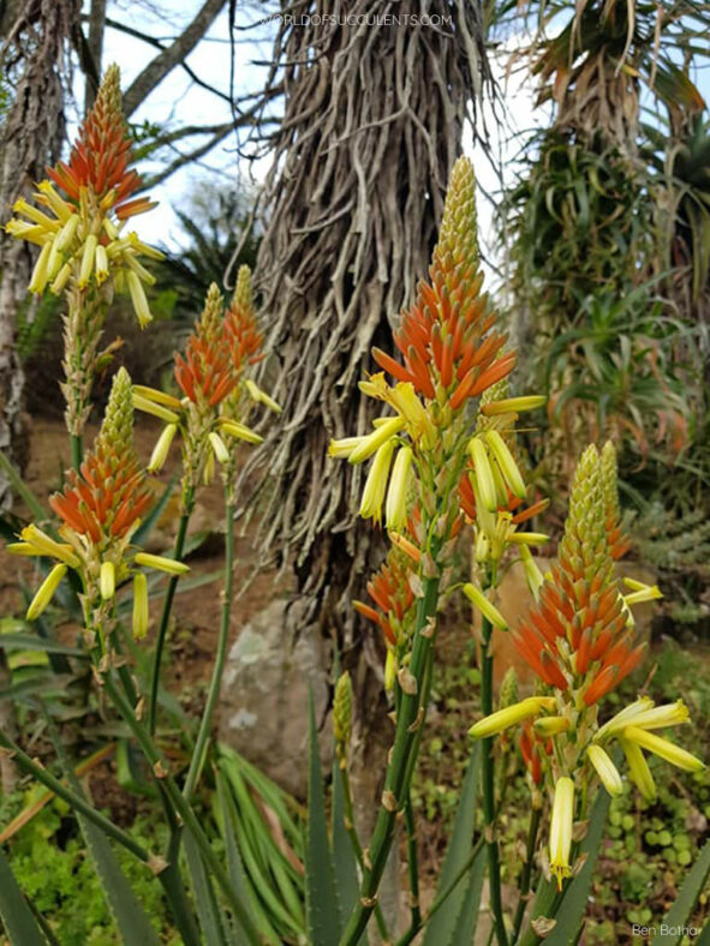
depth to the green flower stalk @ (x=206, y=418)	0.518 metres
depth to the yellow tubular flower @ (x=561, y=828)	0.349 metres
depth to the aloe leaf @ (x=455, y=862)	0.554 metres
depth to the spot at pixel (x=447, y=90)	0.707 metres
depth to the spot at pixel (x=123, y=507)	0.429 metres
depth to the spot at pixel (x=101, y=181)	0.500 metres
